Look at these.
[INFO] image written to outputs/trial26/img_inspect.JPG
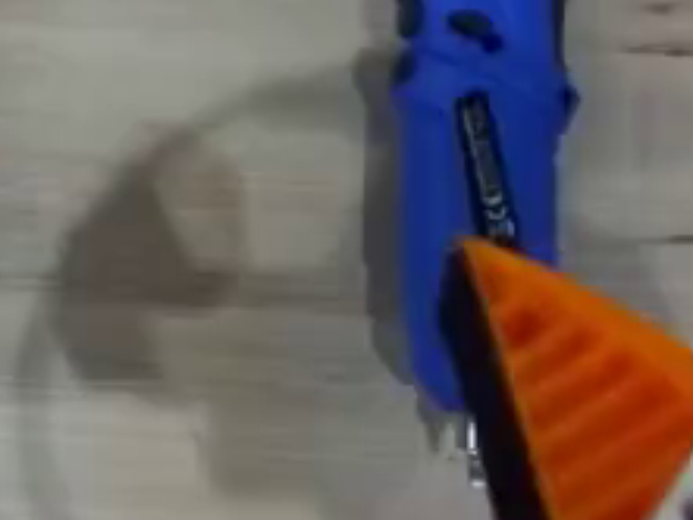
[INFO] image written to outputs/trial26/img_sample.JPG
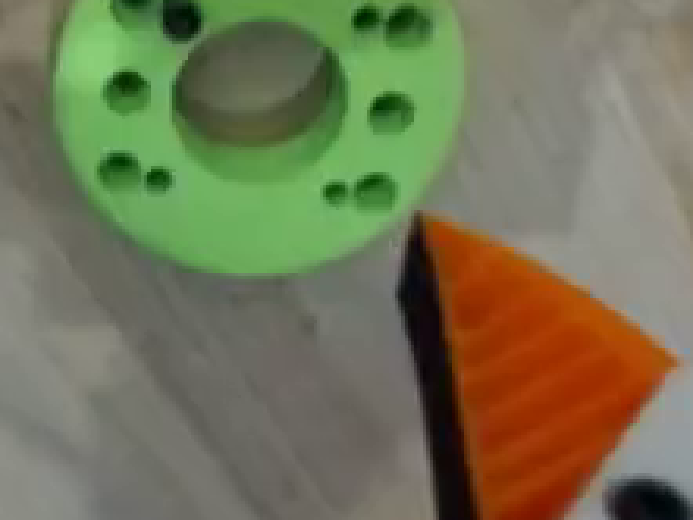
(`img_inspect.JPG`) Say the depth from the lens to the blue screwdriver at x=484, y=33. The camera is separated from the blue screwdriver at x=484, y=33 by 34.9 cm.
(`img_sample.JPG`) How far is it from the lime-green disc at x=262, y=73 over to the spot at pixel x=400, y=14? The distance separating the lime-green disc at x=262, y=73 and the spot at pixel x=400, y=14 is roughly 3.4 cm.
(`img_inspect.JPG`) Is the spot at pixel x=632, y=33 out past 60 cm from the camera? No.
